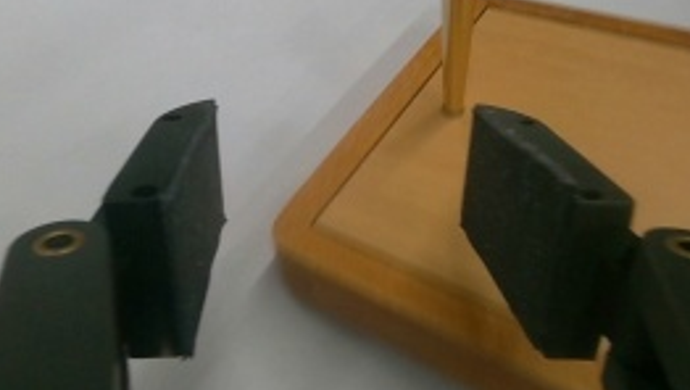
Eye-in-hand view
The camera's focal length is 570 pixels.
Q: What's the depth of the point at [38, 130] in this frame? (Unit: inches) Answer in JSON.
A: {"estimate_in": 5.7}
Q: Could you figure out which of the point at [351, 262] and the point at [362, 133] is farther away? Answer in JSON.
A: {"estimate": "point at [362, 133]"}
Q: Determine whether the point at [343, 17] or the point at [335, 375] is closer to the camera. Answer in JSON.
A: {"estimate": "point at [335, 375]"}
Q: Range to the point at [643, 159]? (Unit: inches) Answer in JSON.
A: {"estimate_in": 5.9}
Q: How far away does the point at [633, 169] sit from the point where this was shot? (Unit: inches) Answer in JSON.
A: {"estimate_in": 5.8}
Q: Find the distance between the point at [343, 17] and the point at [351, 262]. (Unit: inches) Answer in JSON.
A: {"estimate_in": 3.8}
